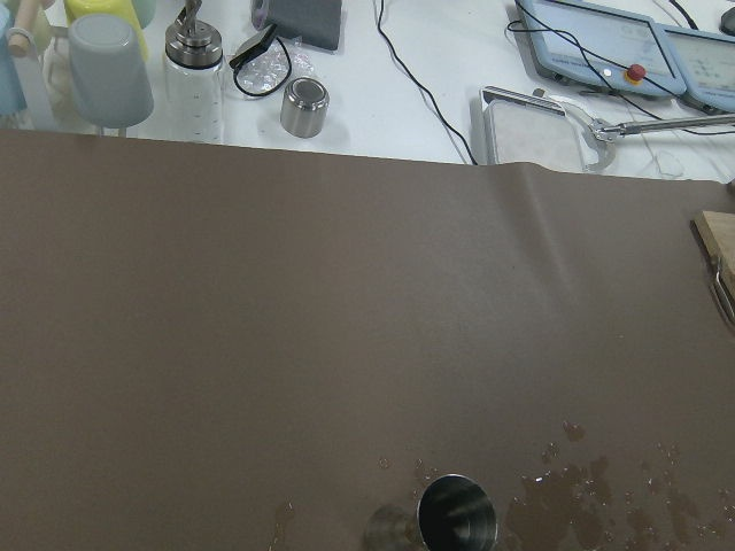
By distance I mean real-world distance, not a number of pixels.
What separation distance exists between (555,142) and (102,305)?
2.068ft

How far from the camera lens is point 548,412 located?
1.546ft

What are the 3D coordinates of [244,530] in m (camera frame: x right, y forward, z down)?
(-0.085, 0.364, 0.172)

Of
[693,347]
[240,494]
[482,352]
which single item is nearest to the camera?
[240,494]

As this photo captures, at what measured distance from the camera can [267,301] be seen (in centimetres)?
45.3

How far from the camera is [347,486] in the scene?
0.40 m

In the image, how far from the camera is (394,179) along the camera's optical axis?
0.56 m

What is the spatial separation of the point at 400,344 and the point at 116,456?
9.18 inches

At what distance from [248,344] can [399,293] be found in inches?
5.69

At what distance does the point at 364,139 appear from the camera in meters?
0.72

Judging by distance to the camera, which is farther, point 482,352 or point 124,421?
point 482,352

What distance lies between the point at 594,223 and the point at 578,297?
0.364 feet

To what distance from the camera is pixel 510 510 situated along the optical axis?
420 millimetres

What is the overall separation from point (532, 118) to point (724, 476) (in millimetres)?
519

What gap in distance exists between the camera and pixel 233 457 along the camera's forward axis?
1.265 ft

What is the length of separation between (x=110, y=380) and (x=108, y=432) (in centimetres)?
3.8

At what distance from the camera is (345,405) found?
426mm

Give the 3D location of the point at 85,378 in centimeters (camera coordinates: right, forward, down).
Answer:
(-20.4, 38.6, 7.2)

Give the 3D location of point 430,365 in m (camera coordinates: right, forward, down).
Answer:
(0.054, 0.464, 0.076)

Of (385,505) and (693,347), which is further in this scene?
(693,347)

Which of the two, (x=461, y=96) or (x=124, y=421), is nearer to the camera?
(x=124, y=421)

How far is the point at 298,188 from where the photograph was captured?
52.0cm

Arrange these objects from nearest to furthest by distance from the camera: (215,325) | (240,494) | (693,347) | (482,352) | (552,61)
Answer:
(240,494), (215,325), (482,352), (693,347), (552,61)
